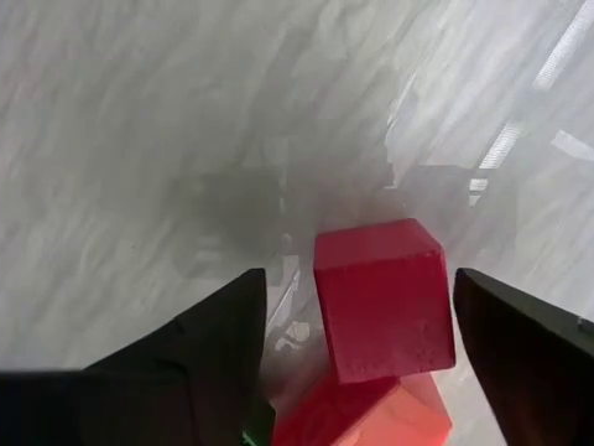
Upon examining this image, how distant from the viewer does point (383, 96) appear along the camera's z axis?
4.32 inches

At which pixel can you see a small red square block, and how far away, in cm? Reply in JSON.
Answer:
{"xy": [383, 315], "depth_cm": 9.1}

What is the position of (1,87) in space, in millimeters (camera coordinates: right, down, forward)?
(-83, -38, 116)

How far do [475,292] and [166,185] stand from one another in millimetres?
89

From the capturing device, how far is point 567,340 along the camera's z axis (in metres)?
0.065

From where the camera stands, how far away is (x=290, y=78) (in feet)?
0.362

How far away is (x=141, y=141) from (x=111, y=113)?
1.1cm

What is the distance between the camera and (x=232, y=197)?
0.391 ft

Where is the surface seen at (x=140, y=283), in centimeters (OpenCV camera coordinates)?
(-4.9, 1.9, 12.7)

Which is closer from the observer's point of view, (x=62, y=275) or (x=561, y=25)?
(x=561, y=25)

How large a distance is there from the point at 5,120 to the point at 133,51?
1.70 inches

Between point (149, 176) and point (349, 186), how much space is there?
0.192 ft

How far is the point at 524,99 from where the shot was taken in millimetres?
107

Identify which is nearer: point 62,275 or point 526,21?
point 526,21

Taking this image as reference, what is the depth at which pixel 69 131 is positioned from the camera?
11.8 centimetres

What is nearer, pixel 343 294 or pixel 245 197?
pixel 343 294

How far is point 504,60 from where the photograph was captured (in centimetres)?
10.5

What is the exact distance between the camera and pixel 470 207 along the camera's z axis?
0.115 m
